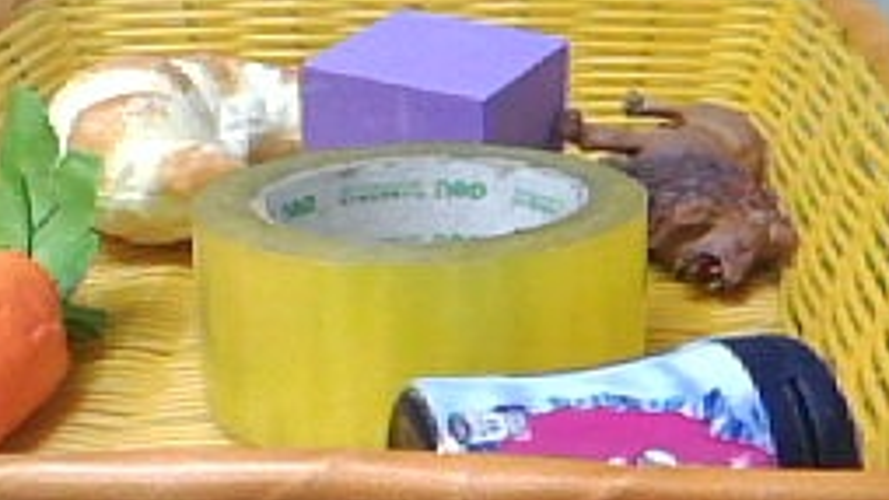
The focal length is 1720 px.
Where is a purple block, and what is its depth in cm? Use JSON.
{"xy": [411, 75], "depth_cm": 48.8}
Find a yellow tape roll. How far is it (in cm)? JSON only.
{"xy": [358, 274], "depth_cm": 37.1}
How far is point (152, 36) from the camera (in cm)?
60.2
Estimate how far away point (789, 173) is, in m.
0.52
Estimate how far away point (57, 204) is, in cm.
45.9
